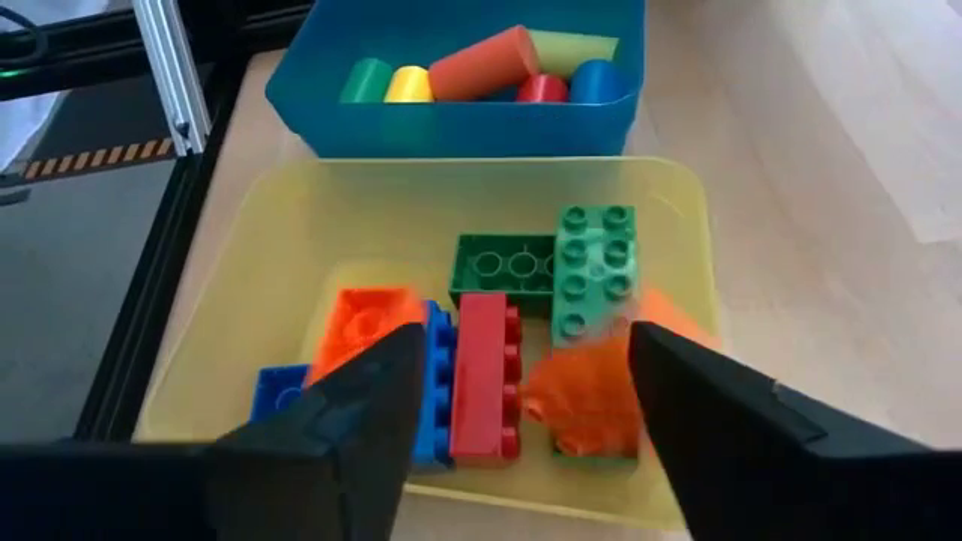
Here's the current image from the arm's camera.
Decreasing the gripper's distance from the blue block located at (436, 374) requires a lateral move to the left.
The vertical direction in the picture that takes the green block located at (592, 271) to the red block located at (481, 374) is down.
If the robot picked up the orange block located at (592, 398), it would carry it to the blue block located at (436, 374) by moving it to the left in the frame.
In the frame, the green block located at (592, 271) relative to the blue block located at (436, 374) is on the right.
